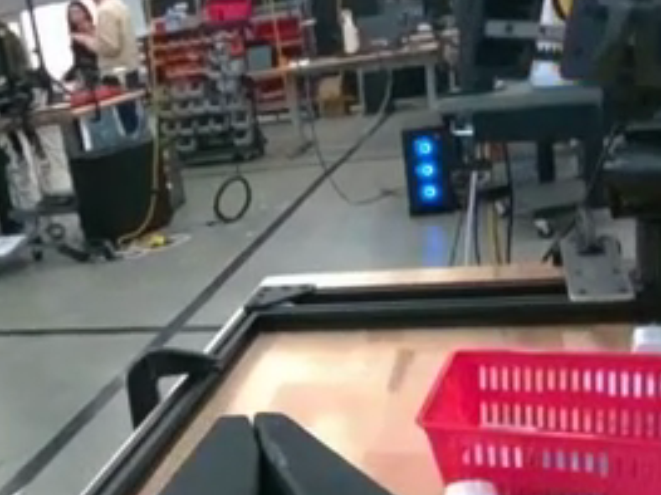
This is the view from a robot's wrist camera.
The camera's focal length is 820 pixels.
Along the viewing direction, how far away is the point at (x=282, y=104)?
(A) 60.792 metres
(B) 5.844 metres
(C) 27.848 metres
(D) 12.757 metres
B
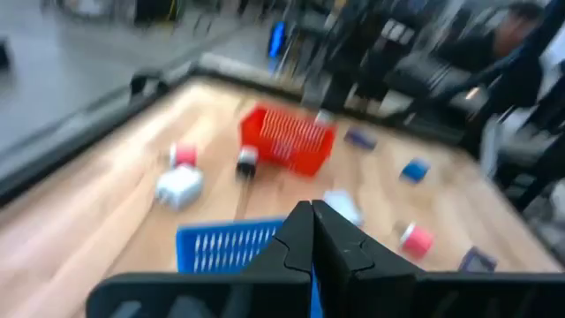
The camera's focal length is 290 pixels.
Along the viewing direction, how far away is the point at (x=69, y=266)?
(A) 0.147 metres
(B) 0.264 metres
B
